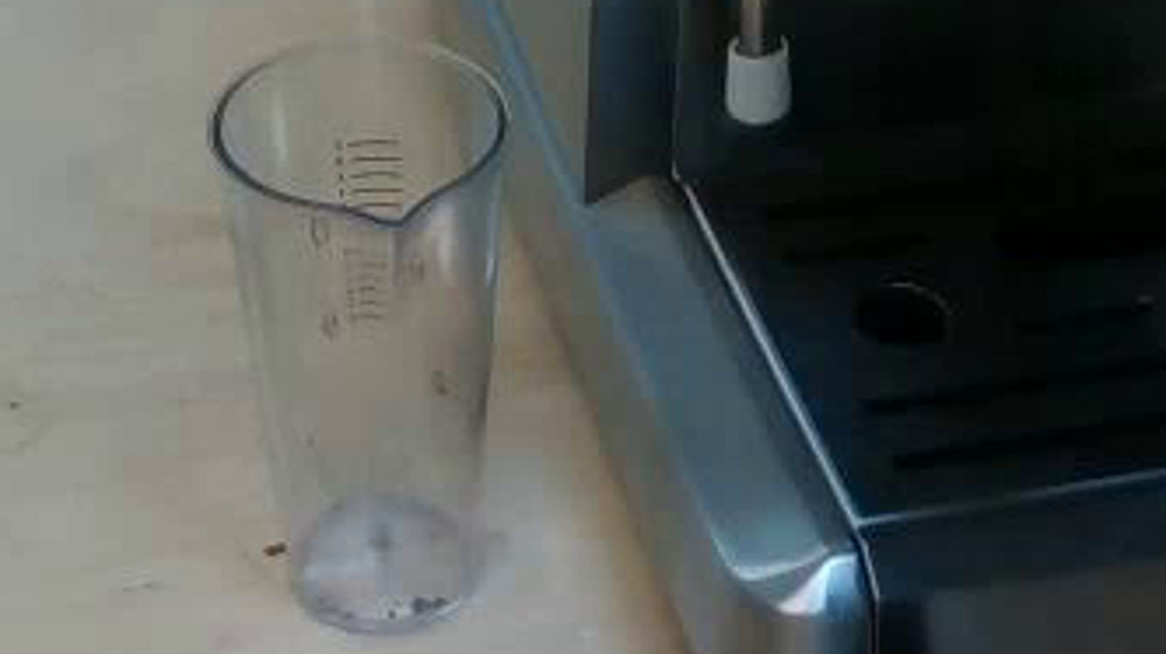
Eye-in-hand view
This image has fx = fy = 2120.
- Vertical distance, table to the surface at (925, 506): 5.6 centimeters.
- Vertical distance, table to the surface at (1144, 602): 4.1 centimeters.
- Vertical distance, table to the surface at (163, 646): 0.0 centimeters.
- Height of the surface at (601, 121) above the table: 6.9 centimeters.
